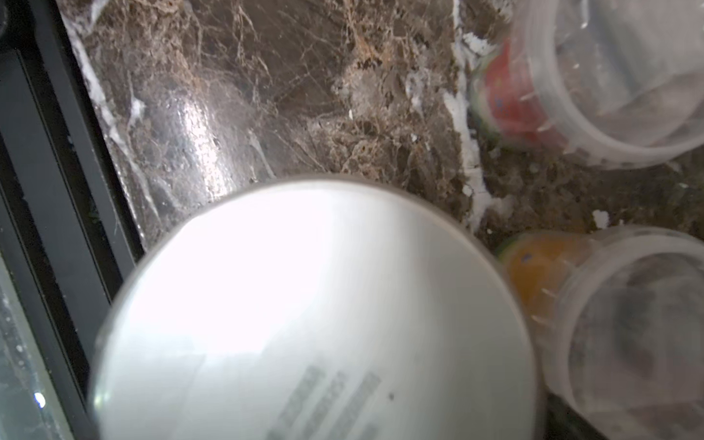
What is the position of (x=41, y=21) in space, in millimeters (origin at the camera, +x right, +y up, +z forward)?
(-140, 84, 140)

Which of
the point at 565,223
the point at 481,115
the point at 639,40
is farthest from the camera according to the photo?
the point at 565,223

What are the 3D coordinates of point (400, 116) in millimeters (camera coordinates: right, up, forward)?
(23, 46, 153)

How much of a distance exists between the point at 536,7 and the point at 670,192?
136 millimetres

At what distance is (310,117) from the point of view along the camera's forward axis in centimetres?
15.1

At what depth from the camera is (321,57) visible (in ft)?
0.49

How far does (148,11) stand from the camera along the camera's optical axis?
0.14 metres

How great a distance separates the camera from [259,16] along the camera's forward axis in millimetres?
145

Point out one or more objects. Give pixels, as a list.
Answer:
- white-lidded seed jar [315,334]

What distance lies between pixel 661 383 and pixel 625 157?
70mm

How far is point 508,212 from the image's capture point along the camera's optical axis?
0.526ft

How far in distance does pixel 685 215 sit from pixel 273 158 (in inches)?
8.11

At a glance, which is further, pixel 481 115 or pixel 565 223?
pixel 565 223

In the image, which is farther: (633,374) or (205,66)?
(205,66)

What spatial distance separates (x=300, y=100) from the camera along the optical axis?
0.15 metres

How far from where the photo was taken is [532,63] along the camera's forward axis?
0.09 m

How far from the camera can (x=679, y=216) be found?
0.17 meters

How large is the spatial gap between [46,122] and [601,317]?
0.23m
